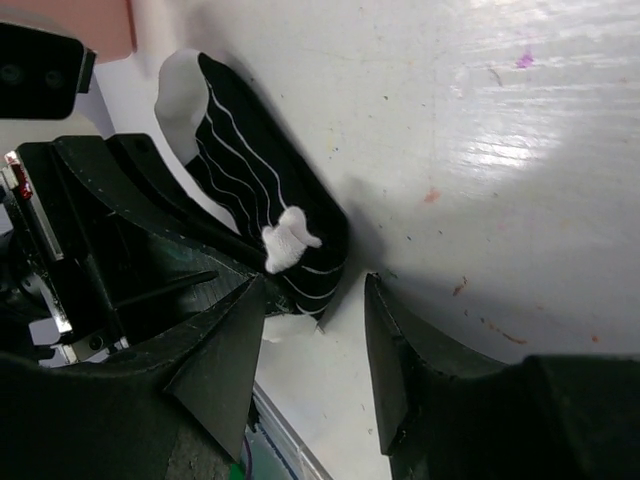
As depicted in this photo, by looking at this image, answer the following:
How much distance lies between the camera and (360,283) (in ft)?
0.515

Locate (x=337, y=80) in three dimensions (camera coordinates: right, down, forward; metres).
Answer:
(0.003, -0.050, 0.124)

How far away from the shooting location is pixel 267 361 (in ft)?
1.070

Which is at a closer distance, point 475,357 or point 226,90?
point 475,357

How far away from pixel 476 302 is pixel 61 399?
0.097m

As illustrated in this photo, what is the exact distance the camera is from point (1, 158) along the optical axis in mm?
167

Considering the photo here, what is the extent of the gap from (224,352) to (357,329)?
0.293ft

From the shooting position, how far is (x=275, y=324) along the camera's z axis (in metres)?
0.171

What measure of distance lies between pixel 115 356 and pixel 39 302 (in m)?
0.163

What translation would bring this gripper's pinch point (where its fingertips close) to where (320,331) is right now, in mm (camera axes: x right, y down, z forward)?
(1, 31, 59)

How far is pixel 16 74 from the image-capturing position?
0.555ft

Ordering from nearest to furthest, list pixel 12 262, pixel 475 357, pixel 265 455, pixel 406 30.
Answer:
pixel 475 357 < pixel 406 30 < pixel 12 262 < pixel 265 455

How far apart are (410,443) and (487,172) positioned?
61 mm

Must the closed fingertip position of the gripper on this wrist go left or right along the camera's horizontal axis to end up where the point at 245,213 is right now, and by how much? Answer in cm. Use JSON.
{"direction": "left", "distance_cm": 3.6}

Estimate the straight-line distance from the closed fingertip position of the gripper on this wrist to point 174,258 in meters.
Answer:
0.068

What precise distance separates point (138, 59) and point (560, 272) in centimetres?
34.4

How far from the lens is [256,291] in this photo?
131 mm

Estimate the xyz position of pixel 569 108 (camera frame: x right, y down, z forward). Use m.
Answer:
(0.045, -0.024, 0.072)

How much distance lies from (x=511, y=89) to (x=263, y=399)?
1.226ft

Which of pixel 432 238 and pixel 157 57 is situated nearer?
pixel 432 238

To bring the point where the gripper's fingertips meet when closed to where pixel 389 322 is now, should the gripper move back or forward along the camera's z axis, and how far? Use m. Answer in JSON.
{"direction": "back", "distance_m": 0.052}

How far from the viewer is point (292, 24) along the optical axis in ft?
0.435

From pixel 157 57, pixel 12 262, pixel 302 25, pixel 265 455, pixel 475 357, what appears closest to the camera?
pixel 475 357

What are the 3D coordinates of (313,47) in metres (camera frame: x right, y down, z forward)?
(-0.005, -0.062, 0.128)

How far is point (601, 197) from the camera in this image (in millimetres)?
73

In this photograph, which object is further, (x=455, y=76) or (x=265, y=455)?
(x=265, y=455)

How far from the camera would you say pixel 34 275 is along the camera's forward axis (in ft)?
0.621
